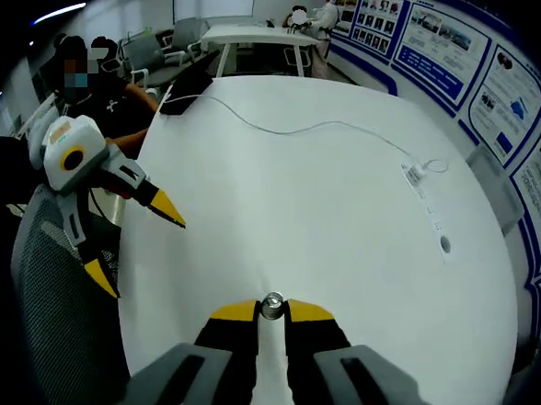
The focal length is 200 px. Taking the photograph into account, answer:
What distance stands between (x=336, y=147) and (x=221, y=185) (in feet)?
0.81

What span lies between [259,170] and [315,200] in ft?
0.34

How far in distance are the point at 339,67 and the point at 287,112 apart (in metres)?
3.47

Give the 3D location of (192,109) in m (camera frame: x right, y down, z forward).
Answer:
(-0.192, -0.231, 0.415)

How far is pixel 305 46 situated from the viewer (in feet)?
5.22

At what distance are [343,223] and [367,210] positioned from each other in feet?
0.19

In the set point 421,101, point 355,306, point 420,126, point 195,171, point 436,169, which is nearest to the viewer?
point 355,306

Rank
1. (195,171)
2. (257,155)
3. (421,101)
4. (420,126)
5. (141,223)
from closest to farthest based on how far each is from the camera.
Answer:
1. (141,223)
2. (195,171)
3. (257,155)
4. (420,126)
5. (421,101)

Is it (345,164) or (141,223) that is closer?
(141,223)

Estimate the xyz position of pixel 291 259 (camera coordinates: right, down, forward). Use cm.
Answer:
(2.7, 7.4, 24.5)

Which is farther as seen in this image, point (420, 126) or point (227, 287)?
point (420, 126)

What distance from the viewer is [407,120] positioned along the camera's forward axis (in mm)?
553

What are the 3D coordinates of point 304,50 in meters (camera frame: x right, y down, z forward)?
(0.360, -1.679, 1.642)

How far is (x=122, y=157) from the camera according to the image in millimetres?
172

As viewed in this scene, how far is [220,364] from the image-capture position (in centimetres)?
4.5

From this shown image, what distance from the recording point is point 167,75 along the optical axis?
1397 mm

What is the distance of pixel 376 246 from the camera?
26.5 cm

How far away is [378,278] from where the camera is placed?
237 millimetres

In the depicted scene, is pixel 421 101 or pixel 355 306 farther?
pixel 421 101

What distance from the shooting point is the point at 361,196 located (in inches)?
12.41

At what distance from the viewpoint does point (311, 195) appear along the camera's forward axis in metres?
0.30

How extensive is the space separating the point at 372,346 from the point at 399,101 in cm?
95.2

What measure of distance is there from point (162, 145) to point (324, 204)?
12.91 inches
